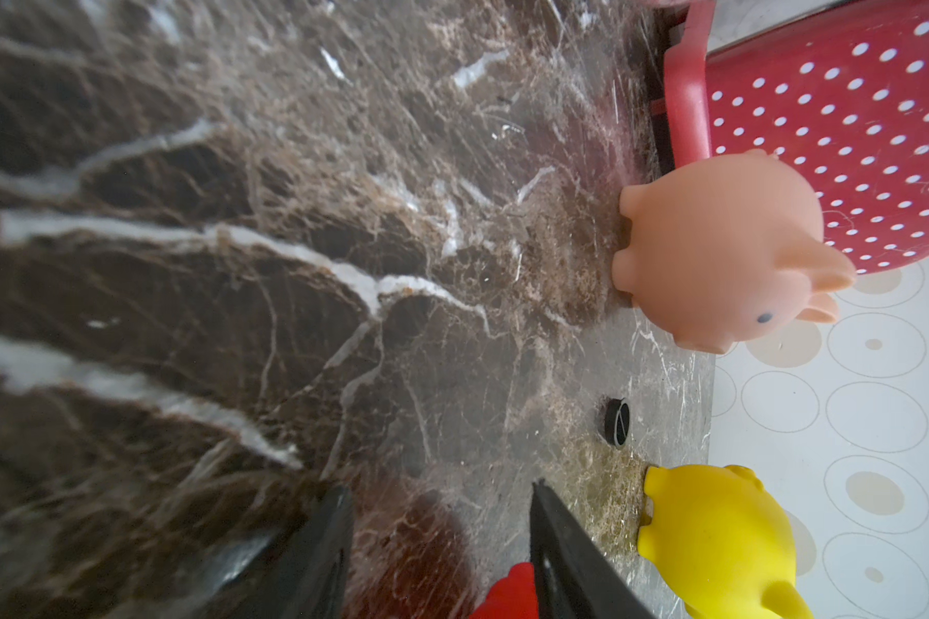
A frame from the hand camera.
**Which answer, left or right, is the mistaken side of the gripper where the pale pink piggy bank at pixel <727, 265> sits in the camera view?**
Left.

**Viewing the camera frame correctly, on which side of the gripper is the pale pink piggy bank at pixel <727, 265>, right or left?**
Right.

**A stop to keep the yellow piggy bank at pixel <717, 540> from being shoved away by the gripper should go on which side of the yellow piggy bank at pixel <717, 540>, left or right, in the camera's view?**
Right.

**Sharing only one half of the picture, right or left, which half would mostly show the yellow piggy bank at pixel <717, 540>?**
Right.

